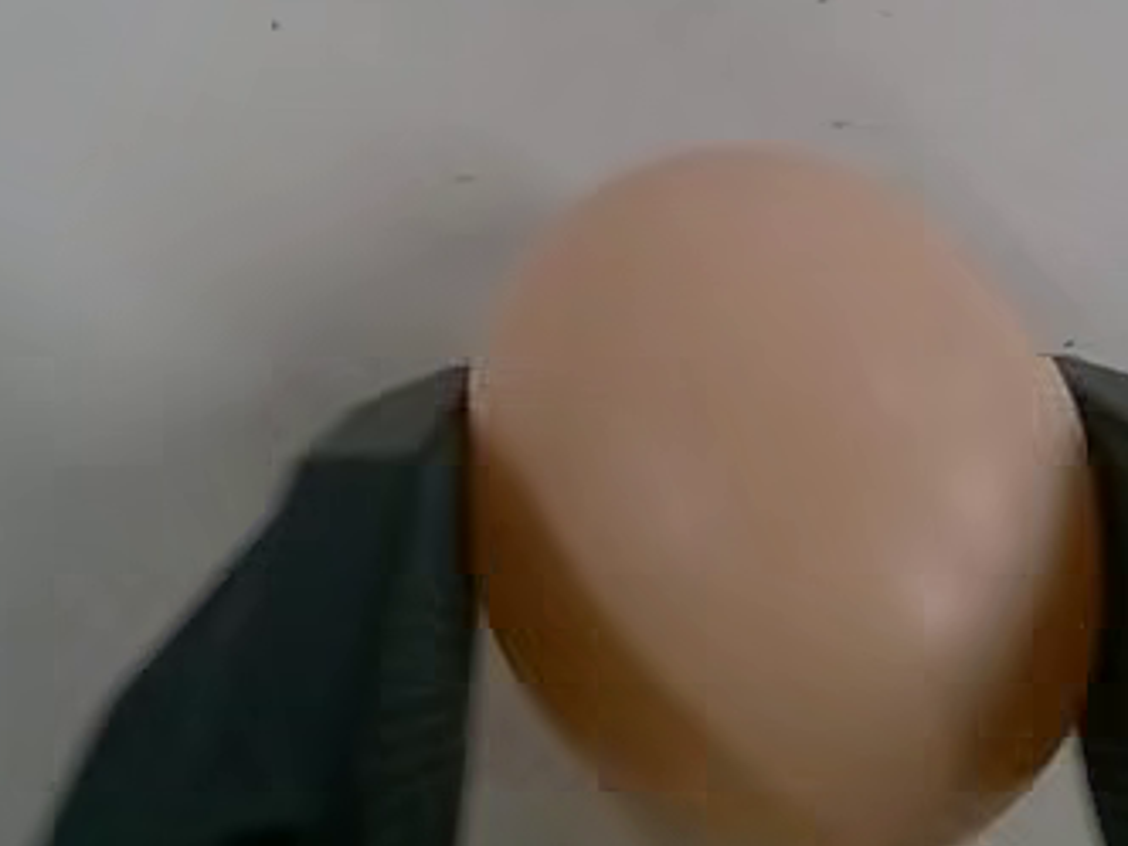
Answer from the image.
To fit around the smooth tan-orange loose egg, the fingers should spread 3.8 cm.
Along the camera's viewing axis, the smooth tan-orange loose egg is 7.6 cm out.
